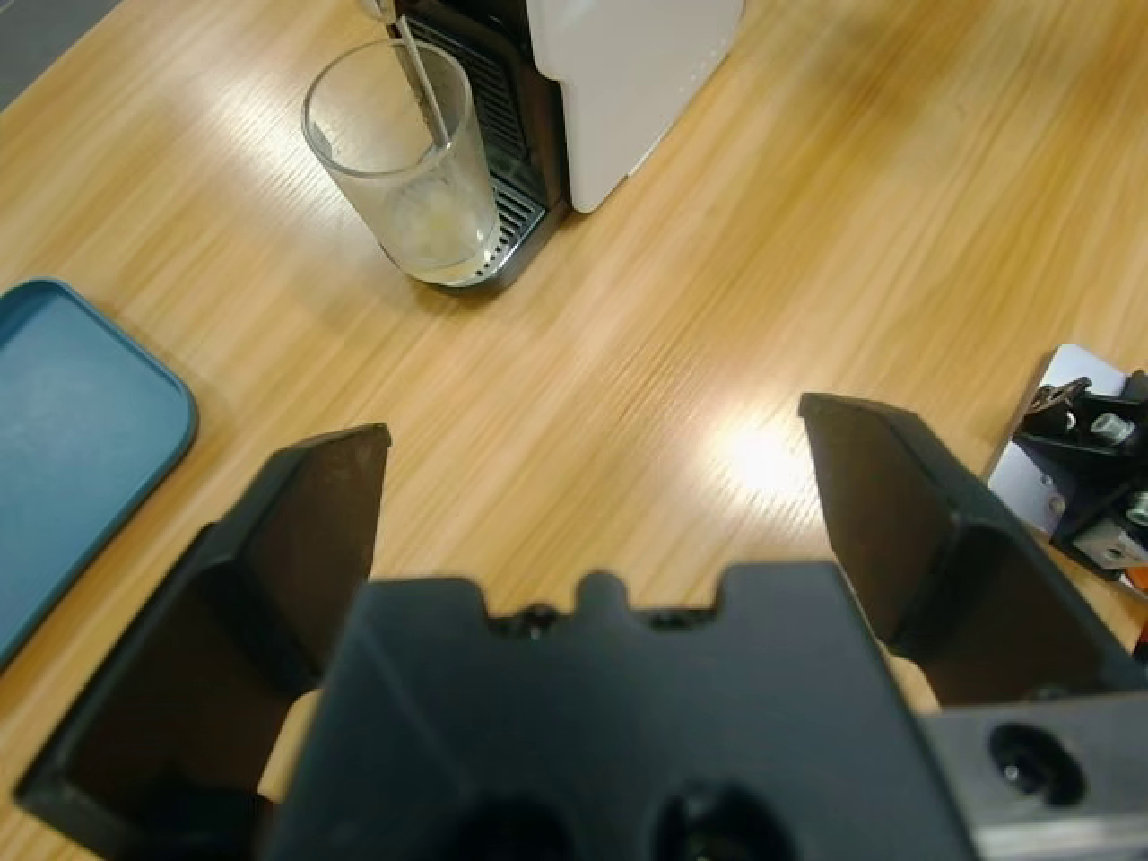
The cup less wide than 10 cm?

Yep.

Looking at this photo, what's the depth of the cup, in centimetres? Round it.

23 cm.

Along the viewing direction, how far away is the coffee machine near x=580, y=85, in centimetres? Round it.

24 cm.

